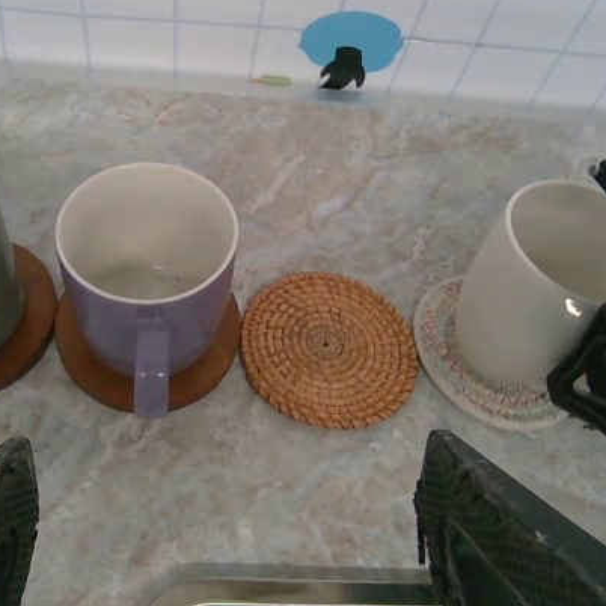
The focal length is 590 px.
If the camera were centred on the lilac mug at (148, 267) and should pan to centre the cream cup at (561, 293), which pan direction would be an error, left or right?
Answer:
Left
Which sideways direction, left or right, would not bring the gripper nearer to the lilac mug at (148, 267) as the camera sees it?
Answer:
Right
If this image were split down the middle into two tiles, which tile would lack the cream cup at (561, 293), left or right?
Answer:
Left
